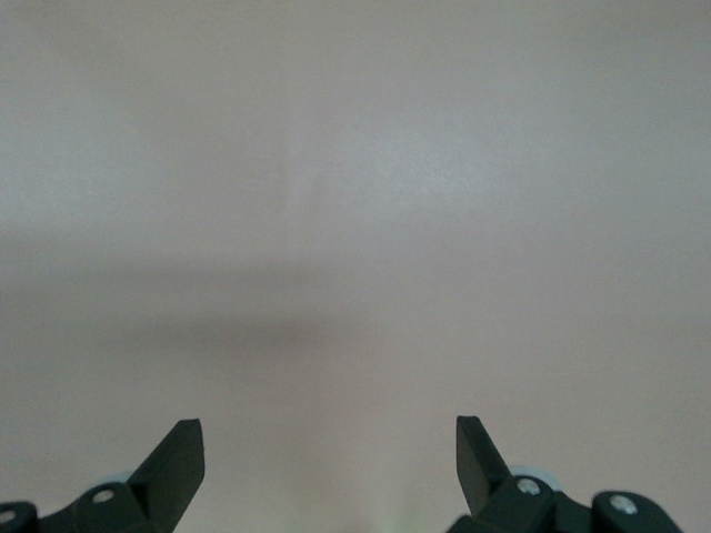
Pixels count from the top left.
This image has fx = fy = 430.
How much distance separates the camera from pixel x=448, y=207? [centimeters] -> 62.8cm
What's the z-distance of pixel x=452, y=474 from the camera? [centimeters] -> 69.0cm
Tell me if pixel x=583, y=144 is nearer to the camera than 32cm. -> No
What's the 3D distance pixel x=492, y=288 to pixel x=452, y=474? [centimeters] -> 31.1cm
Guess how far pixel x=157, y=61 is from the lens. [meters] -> 0.597m
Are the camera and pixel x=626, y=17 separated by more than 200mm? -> Yes
